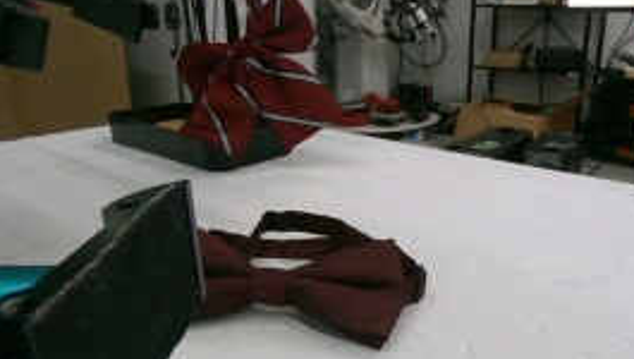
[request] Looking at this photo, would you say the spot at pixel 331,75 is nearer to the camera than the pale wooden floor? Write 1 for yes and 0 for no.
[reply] Pale wooden floor not visible.
